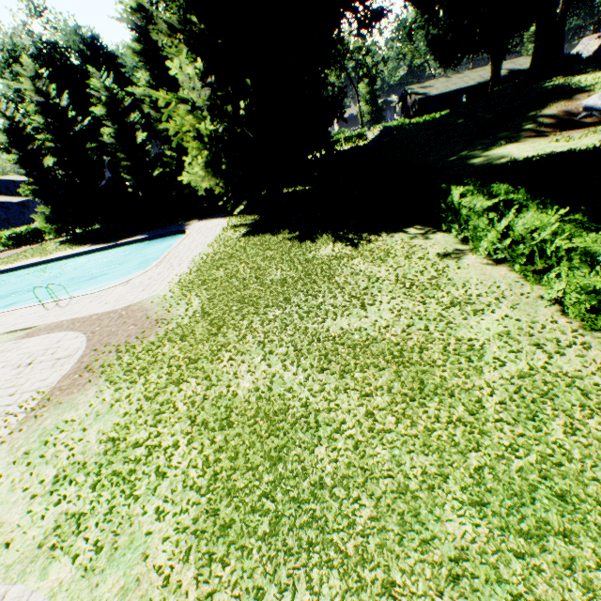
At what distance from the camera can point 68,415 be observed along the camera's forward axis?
7027 mm

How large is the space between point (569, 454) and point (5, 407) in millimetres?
12005

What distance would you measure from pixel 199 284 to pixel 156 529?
9009 millimetres

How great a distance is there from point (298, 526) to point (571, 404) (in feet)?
14.6

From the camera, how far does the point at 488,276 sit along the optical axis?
8.16m

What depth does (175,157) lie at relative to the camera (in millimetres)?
26875

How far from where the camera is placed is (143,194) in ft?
95.5

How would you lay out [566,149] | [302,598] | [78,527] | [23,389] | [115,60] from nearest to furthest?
[302,598], [78,527], [23,389], [566,149], [115,60]

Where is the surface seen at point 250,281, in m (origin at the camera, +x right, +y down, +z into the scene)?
(-1.91, -0.73, 11.41)

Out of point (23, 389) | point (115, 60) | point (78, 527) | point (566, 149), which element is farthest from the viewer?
point (115, 60)

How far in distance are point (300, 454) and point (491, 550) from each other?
2633 millimetres

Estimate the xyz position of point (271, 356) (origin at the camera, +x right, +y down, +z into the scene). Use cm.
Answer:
(-69, 135, 725)

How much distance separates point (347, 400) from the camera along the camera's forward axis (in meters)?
5.58

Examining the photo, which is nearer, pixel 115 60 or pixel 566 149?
pixel 566 149

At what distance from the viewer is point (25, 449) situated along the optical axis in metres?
6.38

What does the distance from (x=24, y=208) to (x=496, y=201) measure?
291 feet

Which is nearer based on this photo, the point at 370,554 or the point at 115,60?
the point at 370,554

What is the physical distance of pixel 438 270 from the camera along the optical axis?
890 cm

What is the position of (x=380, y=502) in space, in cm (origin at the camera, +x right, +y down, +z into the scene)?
(107, 270, 401)

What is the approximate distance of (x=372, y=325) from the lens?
7.35 metres

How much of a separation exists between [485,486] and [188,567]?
3.99 metres

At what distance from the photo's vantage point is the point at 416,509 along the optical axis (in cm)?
386
